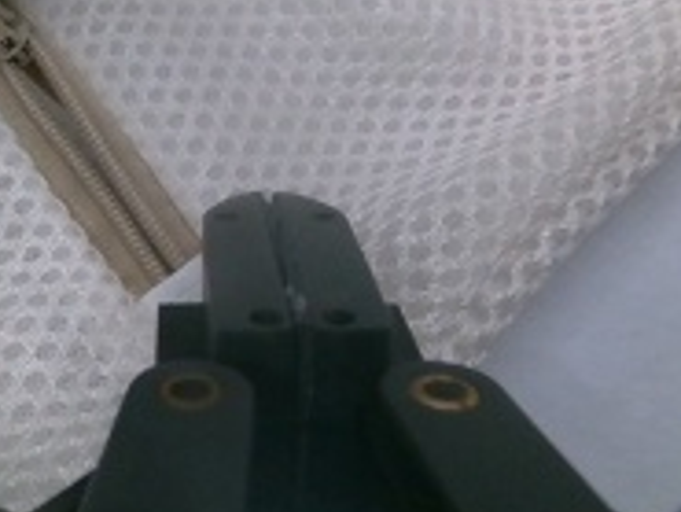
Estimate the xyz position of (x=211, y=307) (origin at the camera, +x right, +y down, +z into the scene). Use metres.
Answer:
(-0.012, 0.005, 0.076)

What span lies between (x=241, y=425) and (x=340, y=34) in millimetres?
74

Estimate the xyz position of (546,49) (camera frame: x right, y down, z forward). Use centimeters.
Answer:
(2.9, -3.0, 12.1)

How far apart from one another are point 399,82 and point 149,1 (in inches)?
1.61

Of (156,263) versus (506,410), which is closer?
(506,410)

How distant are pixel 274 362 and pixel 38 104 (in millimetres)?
59

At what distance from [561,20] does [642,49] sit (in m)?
0.015

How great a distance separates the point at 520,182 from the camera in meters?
0.103

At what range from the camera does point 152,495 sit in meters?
0.054

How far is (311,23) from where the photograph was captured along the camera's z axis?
11.9 cm

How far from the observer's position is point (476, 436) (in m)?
0.064

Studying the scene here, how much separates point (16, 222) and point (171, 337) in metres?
0.032

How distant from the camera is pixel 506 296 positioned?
0.099m

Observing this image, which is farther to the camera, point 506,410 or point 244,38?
point 244,38

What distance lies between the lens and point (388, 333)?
0.245 feet

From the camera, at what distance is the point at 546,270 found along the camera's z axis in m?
0.101

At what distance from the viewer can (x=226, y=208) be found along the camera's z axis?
0.314ft

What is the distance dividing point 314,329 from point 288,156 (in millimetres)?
43

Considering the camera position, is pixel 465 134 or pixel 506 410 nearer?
pixel 506 410

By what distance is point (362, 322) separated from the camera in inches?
2.94

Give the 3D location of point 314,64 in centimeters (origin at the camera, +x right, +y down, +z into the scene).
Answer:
(-0.4, -2.8, 11.7)
